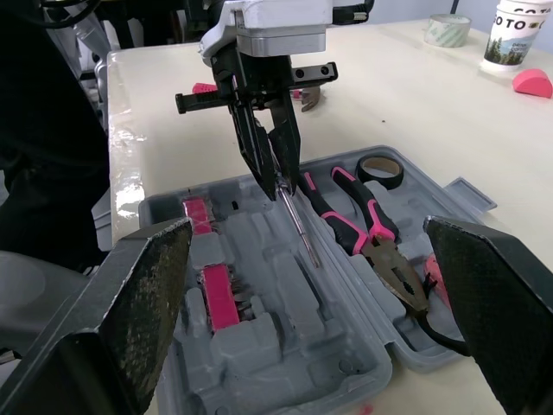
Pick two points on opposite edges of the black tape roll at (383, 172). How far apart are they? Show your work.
Physical size ≈ 4.1 cm
Opposite edges: (358, 164), (402, 178)
Apparent size = √((402 − 358)² + (178 − 164)²) = 46 px
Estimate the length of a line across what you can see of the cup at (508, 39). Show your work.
Physical size ≈ 5.9 cm
Opposite edges: (490, 34), (530, 45)
Apparent size = √((530 − 490)² + (45 − 34)²) = 41 px
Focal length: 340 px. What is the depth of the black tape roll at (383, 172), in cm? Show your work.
Distance = focal length × physical size ÷ apparent size = 340 × 4.1 ÷ 46 = 30.3 cm
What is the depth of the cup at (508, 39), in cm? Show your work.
Distance = focal length × physical size ÷ apparent size = 340 × 5.9 ÷ 41 = 48.9 cm
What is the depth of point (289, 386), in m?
0.183
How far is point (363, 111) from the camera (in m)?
0.434
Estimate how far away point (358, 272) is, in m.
0.228
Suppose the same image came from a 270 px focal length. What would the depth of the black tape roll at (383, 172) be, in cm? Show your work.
Distance = focal length × physical size ÷ apparent size = 270 × 4.1 ÷ 46 = 24.1 cm
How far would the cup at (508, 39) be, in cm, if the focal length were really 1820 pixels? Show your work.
Distance = focal length × physical size ÷ apparent size = 1820 × 5.9 ÷ 41 = 261.9 cm
